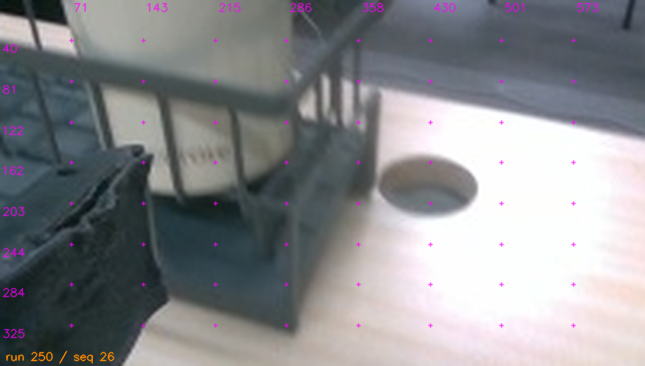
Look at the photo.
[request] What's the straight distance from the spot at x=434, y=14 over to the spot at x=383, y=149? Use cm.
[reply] Straight-line distance, the spot at x=434, y=14 to the spot at x=383, y=149: 180.6 cm.
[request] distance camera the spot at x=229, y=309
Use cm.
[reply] The z-distance from the camera to the spot at x=229, y=309 is 28.1 cm.
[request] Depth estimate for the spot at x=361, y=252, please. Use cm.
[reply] Looking through the camera, the spot at x=361, y=252 is about 31.2 cm away.
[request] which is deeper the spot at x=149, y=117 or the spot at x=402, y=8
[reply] Given the spot at x=149, y=117 and the spot at x=402, y=8, the farther one from the lens is the spot at x=402, y=8.
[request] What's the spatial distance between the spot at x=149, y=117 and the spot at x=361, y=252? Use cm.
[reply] The vector from the spot at x=149, y=117 to the spot at x=361, y=252 has a length of 11.3 cm.
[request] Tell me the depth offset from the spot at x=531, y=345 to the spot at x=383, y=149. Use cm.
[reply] The spot at x=383, y=149 is farther from the camera than the spot at x=531, y=345 by 10.8 cm.
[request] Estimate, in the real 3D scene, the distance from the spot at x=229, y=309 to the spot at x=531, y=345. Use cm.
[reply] The segment joining the spot at x=229, y=309 and the spot at x=531, y=345 has a length of 11.8 cm.
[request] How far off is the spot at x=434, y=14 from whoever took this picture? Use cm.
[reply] From the viewpoint of this photo, the spot at x=434, y=14 is 208.4 cm away.
